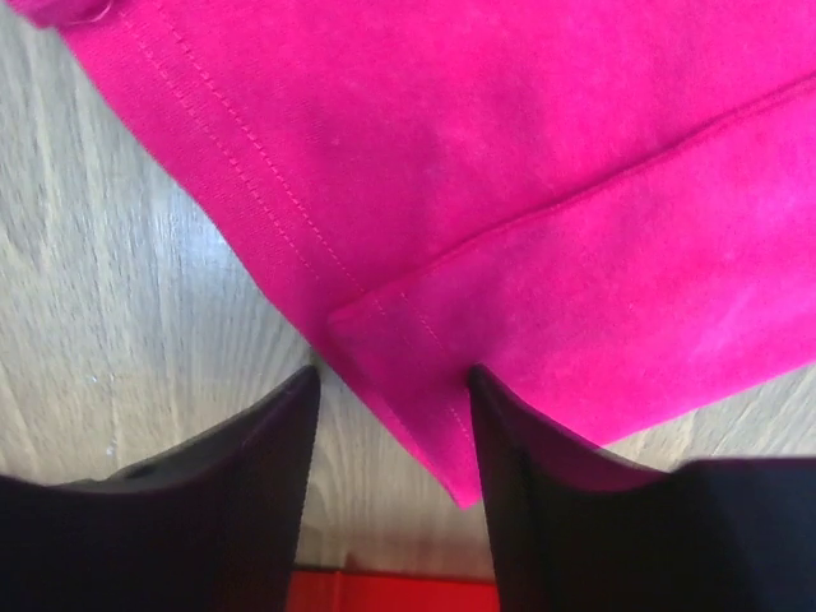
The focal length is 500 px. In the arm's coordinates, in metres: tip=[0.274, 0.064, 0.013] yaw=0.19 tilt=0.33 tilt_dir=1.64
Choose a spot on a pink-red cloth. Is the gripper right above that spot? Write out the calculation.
Pink-red cloth: at (553, 191)
Where the gripper would land: (391, 374)
Error right in the image ≈ 0.042 m
Error up in the image ≈ 0.054 m
Image right, in the arm's axes = (cos(yaw), sin(yaw)) = (cos(0.19), sin(0.19)) = (0.982, 0.189)
Image up, in the arm's axes = (-sin(yaw), cos(yaw)) = (-0.189, 0.982)
Move = error right × image right + error up × image up = 0.042 × (0.982, 0.189) + 0.054 × (-0.189, 0.982) = (0.031, 0.061) m
Goal = tip + move = (0.274, 0.064) + (0.031, 0.061) = (0.305, 0.125) m
Length of the move = √(0.031² + 0.061²) = 0.068 m
Lined up (within 0.02 m)? 0.068 ≥ 0.02, so no
